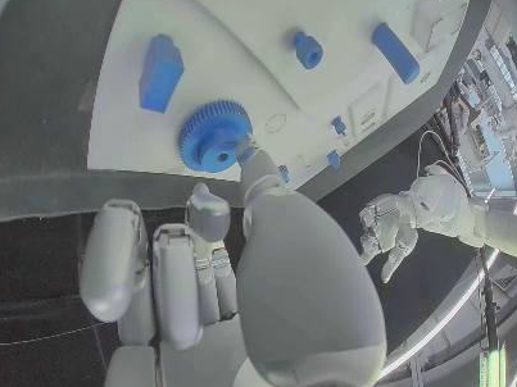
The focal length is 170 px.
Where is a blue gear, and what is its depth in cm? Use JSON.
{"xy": [209, 140], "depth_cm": 11.7}
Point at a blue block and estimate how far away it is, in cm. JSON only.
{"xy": [164, 68], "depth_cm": 5.3}
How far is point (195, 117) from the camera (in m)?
0.110
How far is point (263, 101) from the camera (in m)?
0.132
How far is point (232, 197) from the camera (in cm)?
28.0
